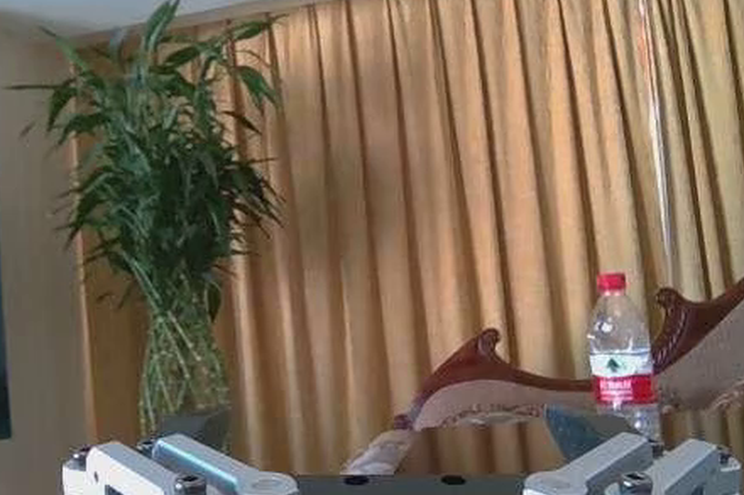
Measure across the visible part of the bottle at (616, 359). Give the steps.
Actual size ≈ 6.2 cm
Endpoints: (591, 363), (649, 355)
Apparent size = √((649 − 591)² + (363 − 355)²) = 59 px
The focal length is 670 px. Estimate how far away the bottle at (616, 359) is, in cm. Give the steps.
Distance = focal length × actual size ÷ apparent size = 670 × 6.2 ÷ 59 = 70.4 cm
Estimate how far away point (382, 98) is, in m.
2.80
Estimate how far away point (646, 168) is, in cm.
256.7
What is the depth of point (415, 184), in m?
2.76
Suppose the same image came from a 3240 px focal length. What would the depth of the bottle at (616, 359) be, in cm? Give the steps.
Distance = focal length × actual size ÷ apparent size = 3240 × 6.2 ÷ 59 = 340.5 cm
